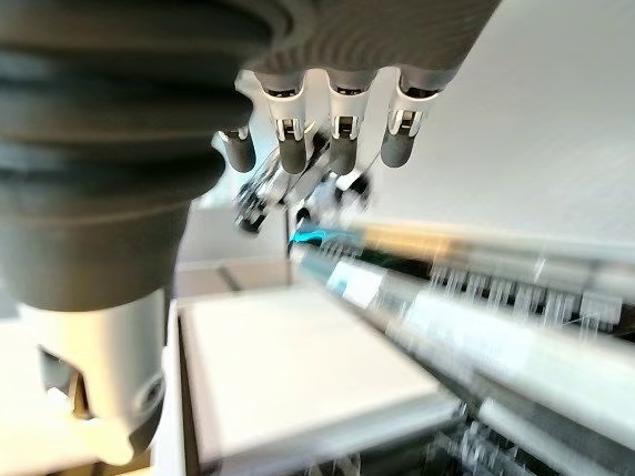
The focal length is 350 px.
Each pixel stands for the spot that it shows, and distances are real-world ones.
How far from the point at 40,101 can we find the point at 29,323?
0.059 metres

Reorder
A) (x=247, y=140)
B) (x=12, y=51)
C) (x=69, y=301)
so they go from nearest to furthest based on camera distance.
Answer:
(x=12, y=51) < (x=69, y=301) < (x=247, y=140)

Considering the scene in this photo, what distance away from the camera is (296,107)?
0.159 metres

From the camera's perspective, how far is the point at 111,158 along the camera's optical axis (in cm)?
6.0

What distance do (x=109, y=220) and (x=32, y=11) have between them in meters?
0.032

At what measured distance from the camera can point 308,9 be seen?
67mm

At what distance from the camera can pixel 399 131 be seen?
166mm

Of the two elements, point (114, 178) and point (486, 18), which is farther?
point (486, 18)

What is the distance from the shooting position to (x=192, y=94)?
0.062m

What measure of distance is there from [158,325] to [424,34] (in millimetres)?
99

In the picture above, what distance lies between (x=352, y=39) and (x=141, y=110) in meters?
0.050

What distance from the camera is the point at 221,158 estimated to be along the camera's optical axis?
77 mm

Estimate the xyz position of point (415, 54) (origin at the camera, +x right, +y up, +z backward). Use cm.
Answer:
(2.4, 4.6, -9.3)

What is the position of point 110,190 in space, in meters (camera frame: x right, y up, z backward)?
(-0.036, 0.008, -0.059)

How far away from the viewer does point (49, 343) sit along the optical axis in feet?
0.264

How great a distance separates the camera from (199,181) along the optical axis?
0.071m

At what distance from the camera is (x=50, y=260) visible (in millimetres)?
65

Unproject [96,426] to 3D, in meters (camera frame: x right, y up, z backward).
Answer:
(-0.066, -0.057, -0.099)

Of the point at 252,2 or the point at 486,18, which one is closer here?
the point at 252,2

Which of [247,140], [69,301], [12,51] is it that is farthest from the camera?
[247,140]

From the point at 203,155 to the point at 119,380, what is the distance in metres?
0.066

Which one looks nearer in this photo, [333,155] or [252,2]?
[252,2]
